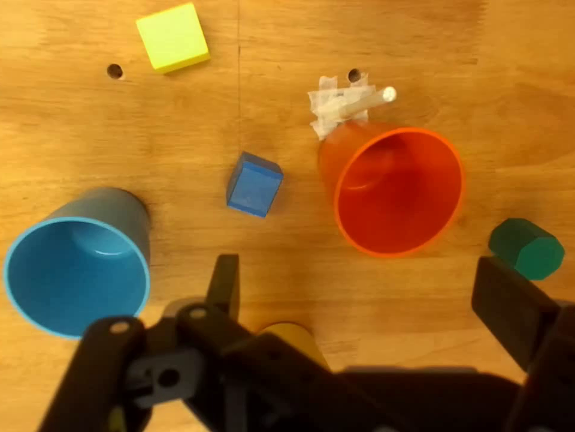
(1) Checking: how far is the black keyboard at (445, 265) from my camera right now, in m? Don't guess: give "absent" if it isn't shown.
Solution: absent
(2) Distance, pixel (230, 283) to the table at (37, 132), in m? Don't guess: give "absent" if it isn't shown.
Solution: Looks like 0.226 meters.
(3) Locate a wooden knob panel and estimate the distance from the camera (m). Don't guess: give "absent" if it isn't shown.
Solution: absent
